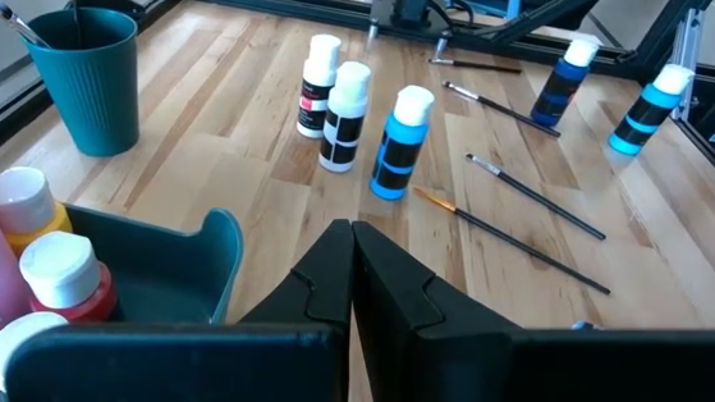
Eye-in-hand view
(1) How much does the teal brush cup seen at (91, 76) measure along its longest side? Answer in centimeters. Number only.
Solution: 12
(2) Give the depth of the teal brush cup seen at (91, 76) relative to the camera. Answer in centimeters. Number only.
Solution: 31
